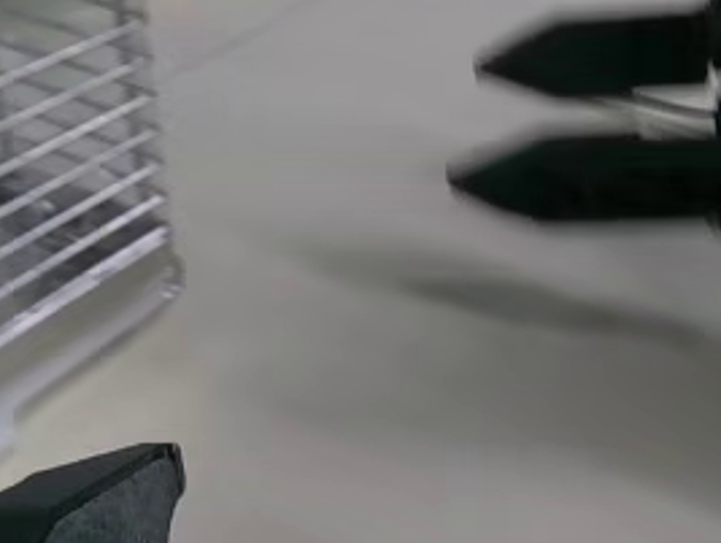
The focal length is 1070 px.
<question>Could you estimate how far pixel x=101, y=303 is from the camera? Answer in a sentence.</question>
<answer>Pixel x=101, y=303 sits about 12.5 in away.</answer>
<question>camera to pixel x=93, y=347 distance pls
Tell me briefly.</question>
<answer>Roughly 12.4 in from the viewpoint.</answer>
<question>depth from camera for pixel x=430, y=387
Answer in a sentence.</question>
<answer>It's about 11.8 in away.</answer>
